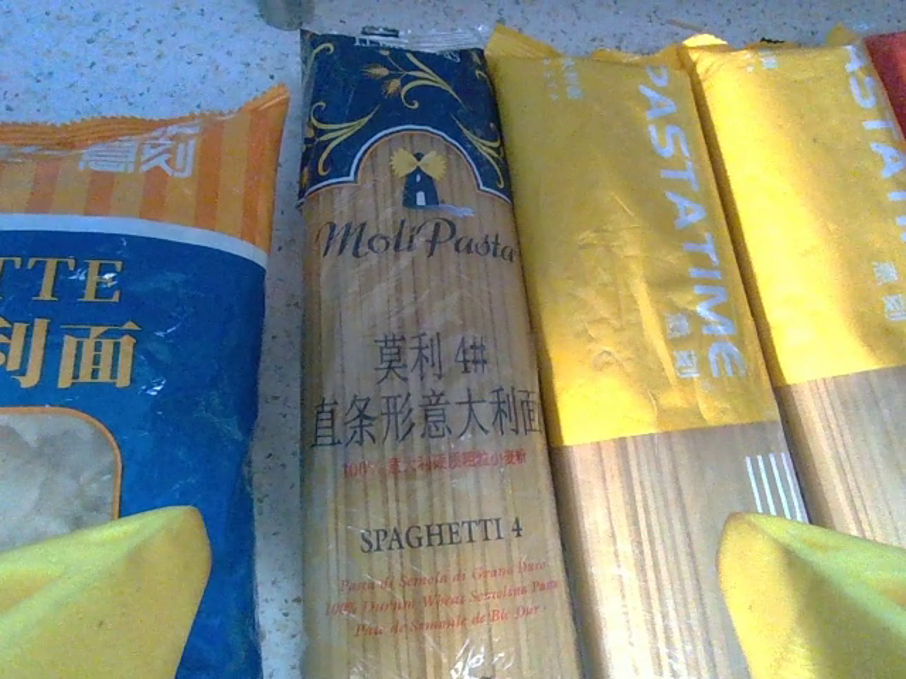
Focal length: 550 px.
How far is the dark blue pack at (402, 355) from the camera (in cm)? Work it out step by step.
Actual span ≈ 7.1 cm
Edges: (305, 357), (534, 354)
Span in the image = sqrt((534 - 305)^2 + (357 - 354)^2) = 229 px
Depth = focal length * actual span / span in the image = 550 * 7.1 / 229 = 17.1 cm
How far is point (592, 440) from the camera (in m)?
0.17
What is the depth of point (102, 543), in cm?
7.7
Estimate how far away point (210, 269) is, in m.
0.14
